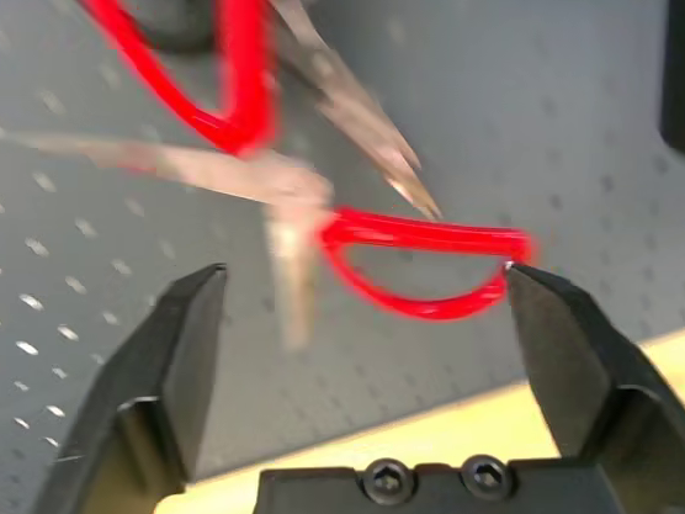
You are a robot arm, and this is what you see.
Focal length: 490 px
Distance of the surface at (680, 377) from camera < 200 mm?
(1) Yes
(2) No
2
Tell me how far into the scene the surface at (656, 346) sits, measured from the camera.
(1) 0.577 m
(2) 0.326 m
2
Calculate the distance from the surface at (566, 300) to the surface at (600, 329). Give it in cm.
1.1 cm
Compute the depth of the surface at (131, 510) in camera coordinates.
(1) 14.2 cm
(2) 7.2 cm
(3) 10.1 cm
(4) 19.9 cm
2
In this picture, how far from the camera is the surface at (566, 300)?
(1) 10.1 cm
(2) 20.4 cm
1
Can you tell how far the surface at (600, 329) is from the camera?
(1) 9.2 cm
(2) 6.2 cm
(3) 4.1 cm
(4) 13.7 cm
1
